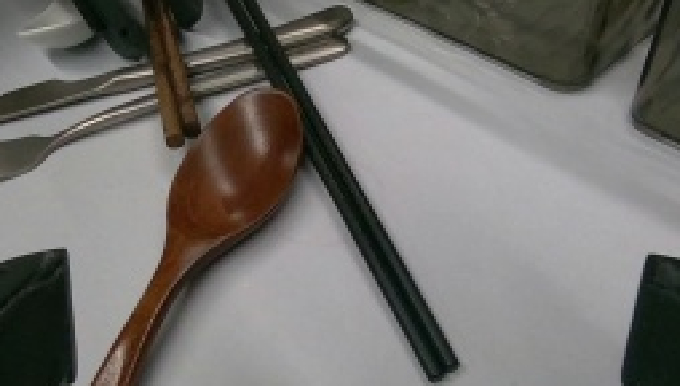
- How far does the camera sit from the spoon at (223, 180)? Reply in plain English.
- That's 18.9 centimeters.
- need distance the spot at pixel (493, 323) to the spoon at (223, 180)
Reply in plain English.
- Roughly 9.4 centimeters in a straight line.
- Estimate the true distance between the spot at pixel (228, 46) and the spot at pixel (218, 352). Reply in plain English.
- Estimated: 14.5 centimeters.
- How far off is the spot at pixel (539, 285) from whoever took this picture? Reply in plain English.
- Close to 16.4 centimeters.
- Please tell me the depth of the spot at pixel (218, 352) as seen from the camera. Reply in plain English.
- I'd say 15.9 centimeters.
